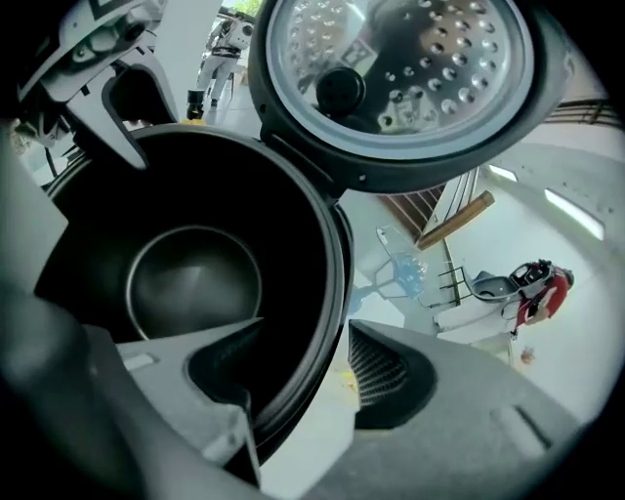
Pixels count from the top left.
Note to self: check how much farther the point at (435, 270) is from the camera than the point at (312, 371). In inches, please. Measured from the camera, the point at (435, 270) sits behind the point at (312, 371) by 72.6in.
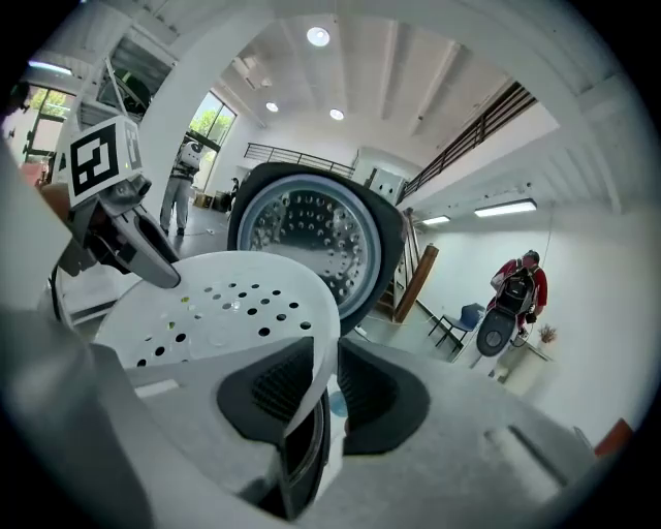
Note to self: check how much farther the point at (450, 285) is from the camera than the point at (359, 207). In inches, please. Measured from the camera, the point at (450, 285) sits behind the point at (359, 207) by 102.2in.
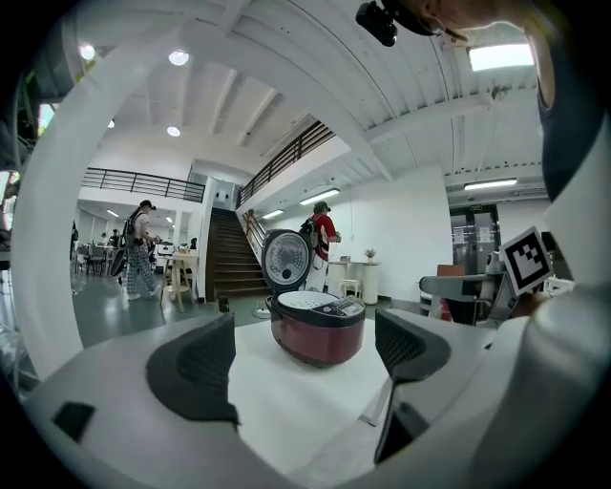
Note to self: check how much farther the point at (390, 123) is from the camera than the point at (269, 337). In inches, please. Measured from the camera, the point at (390, 123) sits behind the point at (269, 337) by 32.8in.
